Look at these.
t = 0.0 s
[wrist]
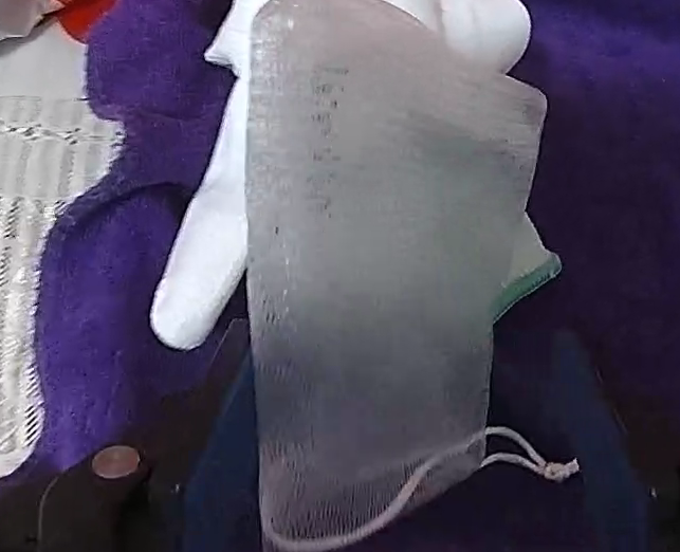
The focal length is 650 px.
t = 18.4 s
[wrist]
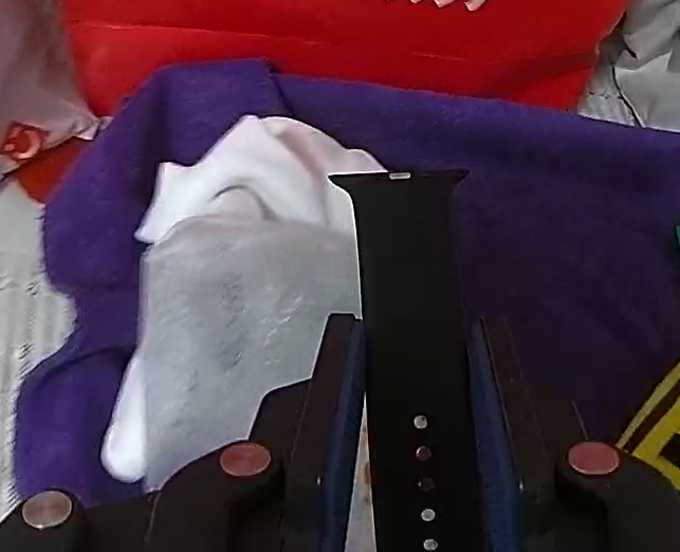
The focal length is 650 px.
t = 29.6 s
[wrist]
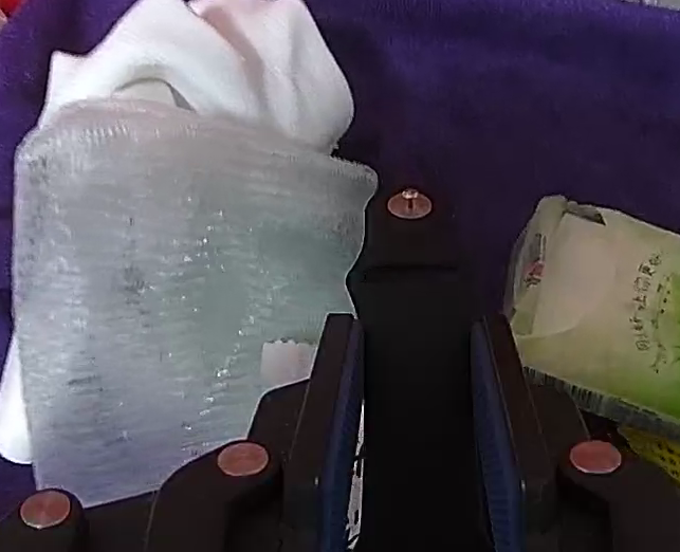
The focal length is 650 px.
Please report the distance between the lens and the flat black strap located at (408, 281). 0.133 meters.
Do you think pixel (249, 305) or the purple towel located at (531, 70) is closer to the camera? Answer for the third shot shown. Pixel (249, 305).
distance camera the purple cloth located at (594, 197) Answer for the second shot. 0.278 meters.
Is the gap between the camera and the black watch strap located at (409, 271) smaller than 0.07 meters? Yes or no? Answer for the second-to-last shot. No.
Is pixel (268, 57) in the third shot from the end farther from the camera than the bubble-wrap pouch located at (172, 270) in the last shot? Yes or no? No.
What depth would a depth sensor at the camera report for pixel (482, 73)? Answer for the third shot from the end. 0.139 meters.
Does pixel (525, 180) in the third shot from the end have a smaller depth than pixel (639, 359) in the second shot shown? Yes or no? Yes.
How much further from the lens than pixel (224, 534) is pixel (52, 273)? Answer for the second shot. 0.118 meters.
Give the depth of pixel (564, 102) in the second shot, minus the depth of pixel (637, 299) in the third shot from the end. 0.079 meters.
